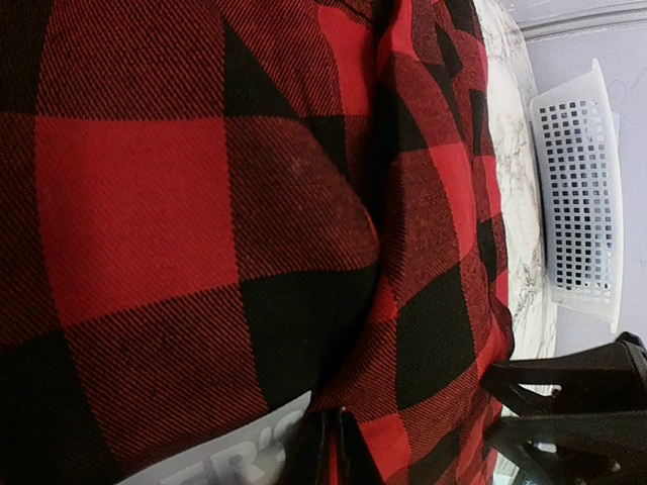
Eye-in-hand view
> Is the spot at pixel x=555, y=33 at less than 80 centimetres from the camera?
yes
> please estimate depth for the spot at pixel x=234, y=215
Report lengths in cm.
6.6
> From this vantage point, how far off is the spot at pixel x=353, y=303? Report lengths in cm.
8.4
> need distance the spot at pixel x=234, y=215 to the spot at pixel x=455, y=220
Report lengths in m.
0.073
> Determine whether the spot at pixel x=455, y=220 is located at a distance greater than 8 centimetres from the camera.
yes
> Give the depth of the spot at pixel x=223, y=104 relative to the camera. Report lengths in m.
0.062
